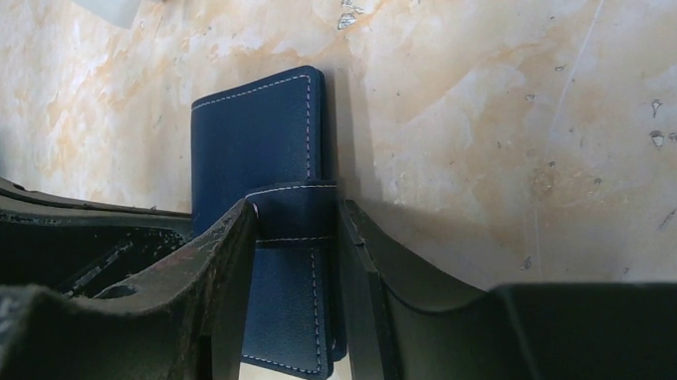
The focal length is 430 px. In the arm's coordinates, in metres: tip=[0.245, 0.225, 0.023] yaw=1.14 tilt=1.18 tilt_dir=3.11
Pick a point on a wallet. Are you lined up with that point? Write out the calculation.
Wallet: pixel (261, 137)
Going straight down, the gripper lands at: (298, 207)
Error right in the picture ≈ -0.017 m
Error up in the picture ≈ 0.026 m
Picture right, in the arm's axes = (cos(yaw), sin(yaw)) = (cos(1.14), sin(1.14)) = (0.418, 0.909)
Picture up, in the arm's axes = (-sin(yaw), cos(yaw)) = (-0.909, 0.418)
Move = error right × picture right + error up × picture up = -0.017 × (0.418, 0.909) + 0.026 × (-0.909, 0.418) = (-0.031, -0.005) m
Goal = tip + move = (0.245, 0.225) + (-0.031, -0.005) = (0.214, 0.220) m
Distance to move = √((-0.031)² + (-0.005)²) = 0.031 m
Lined up (within 0.02 m)? 0.031 ≥ 0.02, so no
